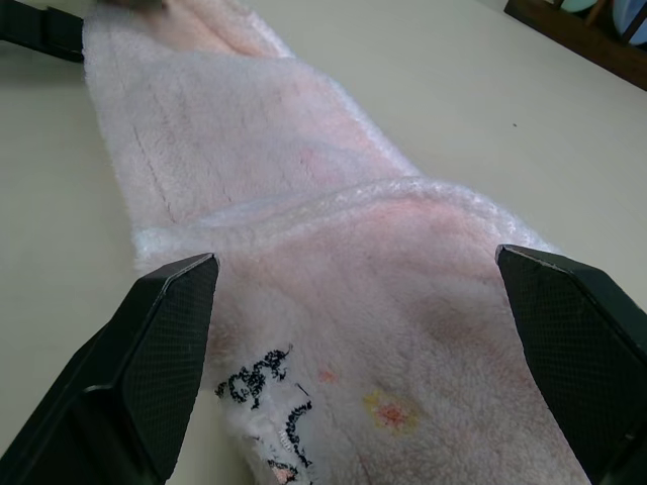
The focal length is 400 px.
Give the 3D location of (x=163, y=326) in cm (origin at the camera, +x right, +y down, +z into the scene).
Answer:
(-2.7, 1.5, 6.9)

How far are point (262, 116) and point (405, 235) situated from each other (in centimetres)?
8.7

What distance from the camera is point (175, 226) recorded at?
124mm

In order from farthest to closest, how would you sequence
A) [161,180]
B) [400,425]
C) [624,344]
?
[161,180], [400,425], [624,344]

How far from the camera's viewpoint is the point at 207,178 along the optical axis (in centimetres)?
14.4

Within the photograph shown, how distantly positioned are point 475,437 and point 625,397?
0.140 feet

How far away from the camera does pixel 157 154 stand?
0.149 metres

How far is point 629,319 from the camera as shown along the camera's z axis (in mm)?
64

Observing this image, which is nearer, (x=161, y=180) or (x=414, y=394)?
(x=414, y=394)

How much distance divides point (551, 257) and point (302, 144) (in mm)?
106

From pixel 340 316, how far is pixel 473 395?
0.131ft

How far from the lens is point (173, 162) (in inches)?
5.82

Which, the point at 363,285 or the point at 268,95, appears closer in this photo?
the point at 363,285

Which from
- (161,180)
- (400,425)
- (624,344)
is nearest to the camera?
(624,344)

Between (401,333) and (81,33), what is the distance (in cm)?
21.3

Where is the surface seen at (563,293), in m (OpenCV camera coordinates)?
(0.047, 0.010, 0.075)

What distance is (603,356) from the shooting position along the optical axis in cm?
6.5

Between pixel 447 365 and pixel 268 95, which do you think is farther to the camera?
pixel 268 95

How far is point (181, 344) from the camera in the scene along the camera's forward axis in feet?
0.251

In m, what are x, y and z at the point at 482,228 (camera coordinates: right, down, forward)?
(0.051, -0.004, 0.125)

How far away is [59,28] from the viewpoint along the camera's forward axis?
0.642ft

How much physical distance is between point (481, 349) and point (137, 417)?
0.279 feet

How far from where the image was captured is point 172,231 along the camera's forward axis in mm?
121
